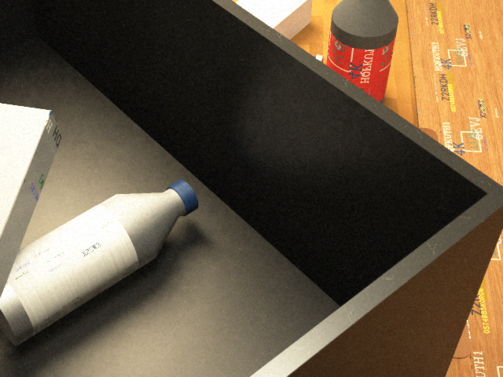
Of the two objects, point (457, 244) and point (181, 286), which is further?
point (181, 286)

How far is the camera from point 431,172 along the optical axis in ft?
1.61

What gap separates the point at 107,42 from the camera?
77.1 centimetres

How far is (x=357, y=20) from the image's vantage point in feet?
2.46

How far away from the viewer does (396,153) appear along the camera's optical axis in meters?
0.51

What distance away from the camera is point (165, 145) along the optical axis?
783 mm

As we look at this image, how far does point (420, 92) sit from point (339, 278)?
1422 mm

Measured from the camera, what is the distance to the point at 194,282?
2.231 feet

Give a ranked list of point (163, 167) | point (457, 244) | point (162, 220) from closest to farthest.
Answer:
point (457, 244) → point (162, 220) → point (163, 167)

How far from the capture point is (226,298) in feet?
2.20

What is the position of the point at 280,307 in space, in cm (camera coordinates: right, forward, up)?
(2.4, 66.4, -10.0)

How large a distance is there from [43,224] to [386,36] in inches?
14.41

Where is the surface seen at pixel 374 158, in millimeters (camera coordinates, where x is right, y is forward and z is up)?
(82, 528, 20)

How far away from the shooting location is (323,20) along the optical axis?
94.6 cm

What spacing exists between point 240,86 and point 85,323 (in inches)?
9.11

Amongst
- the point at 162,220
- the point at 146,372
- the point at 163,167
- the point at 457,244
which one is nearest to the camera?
the point at 457,244

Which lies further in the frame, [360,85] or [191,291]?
[360,85]

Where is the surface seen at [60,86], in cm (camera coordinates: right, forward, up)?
(-20.6, 85.2, 11.0)

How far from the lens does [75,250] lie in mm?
623

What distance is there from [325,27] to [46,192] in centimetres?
39.0

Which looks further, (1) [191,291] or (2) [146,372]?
(1) [191,291]

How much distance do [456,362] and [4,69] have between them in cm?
99.0

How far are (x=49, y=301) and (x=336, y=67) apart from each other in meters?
0.37
